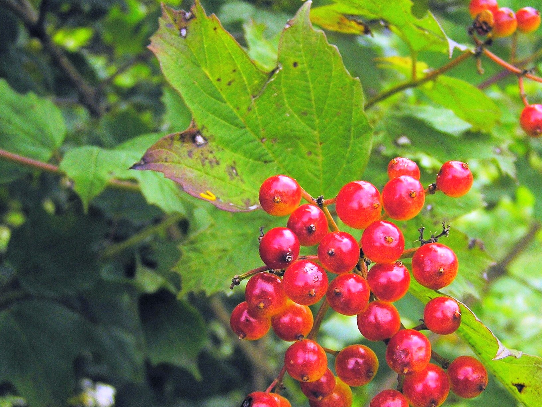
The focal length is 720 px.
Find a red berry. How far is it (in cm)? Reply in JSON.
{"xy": [358, 204], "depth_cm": 14.5}
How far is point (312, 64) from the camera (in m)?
0.153
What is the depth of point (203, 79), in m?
0.156
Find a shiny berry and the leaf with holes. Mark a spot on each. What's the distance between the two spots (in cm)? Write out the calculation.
Shiny berry: at (434, 266), depth ≈ 13.9 cm
Leaf with holes: at (257, 111), depth ≈ 15.7 cm
Offset in the image plane ≈ 4.9 cm
Depth offset = 15.7 - 13.9 = 1.8 cm
Distance = √(offset in the image plane² + depth offset²) = √(4.9² + 1.8²) = 5.2 cm
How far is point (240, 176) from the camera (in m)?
0.159
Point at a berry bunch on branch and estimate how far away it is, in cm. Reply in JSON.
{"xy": [357, 296], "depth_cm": 13.9}
